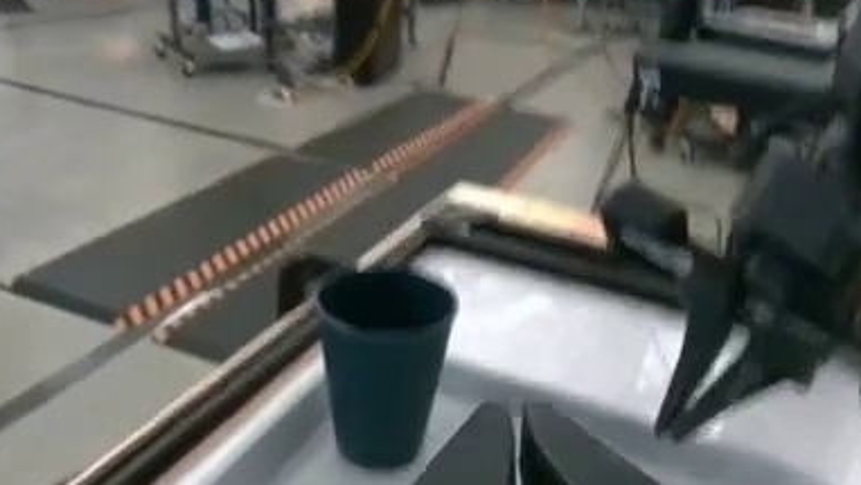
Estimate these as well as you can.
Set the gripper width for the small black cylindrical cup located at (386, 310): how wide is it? Approximately 66 millimeters.
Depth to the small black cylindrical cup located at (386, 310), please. Approximately 458 millimeters.
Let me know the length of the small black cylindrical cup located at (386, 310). Approximately 120 millimeters.
